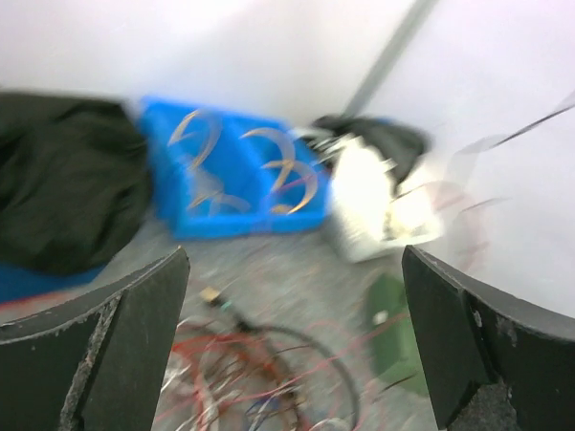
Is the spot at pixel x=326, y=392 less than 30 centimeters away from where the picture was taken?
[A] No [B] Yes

[A] No

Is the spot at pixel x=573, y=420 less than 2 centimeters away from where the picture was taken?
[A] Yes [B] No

[B] No

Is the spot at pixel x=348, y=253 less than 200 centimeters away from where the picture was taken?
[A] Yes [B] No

[A] Yes

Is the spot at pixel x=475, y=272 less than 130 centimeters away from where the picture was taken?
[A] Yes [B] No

[A] Yes

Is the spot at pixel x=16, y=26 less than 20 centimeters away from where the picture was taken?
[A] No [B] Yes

[A] No

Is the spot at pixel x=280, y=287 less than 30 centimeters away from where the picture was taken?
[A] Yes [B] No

[B] No

